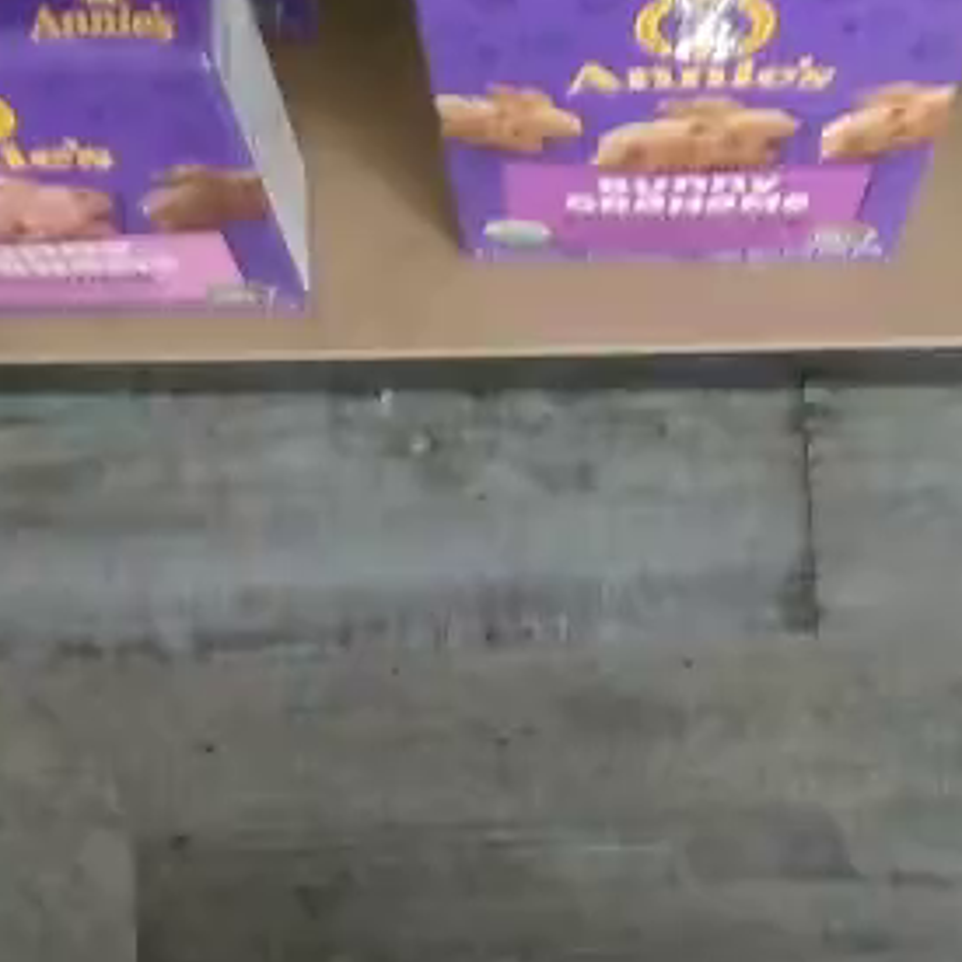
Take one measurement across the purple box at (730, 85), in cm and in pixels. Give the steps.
Physical span ~ 13.6 cm
Opposite edges: (435, 85), (956, 85)
Span in the image = 956 - 435 = 521 px
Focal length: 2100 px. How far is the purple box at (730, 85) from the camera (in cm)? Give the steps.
Distance = focal length * physical span / span in the image = 2100 * 13.6 / 521 = 54.8 cm
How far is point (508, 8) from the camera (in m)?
0.506
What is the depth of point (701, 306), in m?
0.686
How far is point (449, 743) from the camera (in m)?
0.736
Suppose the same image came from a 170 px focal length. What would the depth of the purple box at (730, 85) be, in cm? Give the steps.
Distance = focal length * physical span / span in the image = 170 * 13.6 / 521 = 4.4 cm
